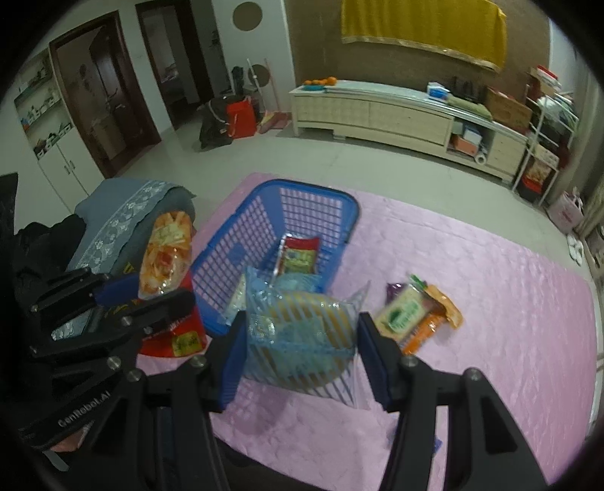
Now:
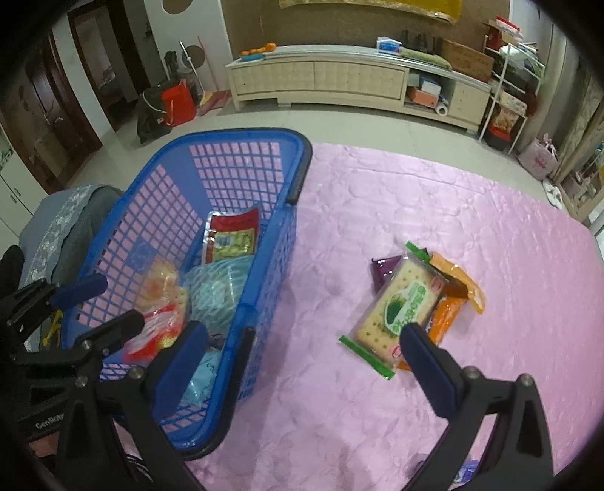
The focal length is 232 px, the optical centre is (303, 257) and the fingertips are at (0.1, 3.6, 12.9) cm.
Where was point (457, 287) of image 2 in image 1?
[440, 308]
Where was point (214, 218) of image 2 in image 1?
[288, 238]
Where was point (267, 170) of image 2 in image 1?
[330, 215]
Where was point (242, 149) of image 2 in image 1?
[317, 199]
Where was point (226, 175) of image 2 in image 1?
[301, 212]
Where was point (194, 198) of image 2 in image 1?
[275, 221]
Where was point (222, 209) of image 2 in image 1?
[293, 233]
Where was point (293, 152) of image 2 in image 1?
[351, 209]
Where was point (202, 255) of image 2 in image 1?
[276, 262]
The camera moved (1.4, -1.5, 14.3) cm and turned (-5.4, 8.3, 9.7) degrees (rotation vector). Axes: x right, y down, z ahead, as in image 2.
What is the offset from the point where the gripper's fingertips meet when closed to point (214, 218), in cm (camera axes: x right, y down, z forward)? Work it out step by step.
In image 1: (288, 238)
Lens distortion: too large to triangulate
Depth ≈ 28.7 cm
Right of the camera ≈ -11.6 cm
Down from the camera ≈ -5.1 cm
Offset = (right, down, depth) - fingertips = (-11.6, -5.1, 28.7) - (0.1, 3.6, 12.9) = (-11.7, -8.7, 15.8) cm
Between the fingers? no
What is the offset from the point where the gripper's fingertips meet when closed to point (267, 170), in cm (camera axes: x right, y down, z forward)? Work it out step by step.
In image 1: (330, 215)
Lens distortion: too large to triangulate
Depth ≈ 23.1 cm
Right of the camera ≈ -3.8 cm
Down from the camera ≈ -9.2 cm
Offset = (right, down, depth) - fingertips = (-3.8, -9.2, 23.1) - (0.1, 3.6, 12.9) = (-3.9, -12.8, 10.2) cm
Between the fingers? no
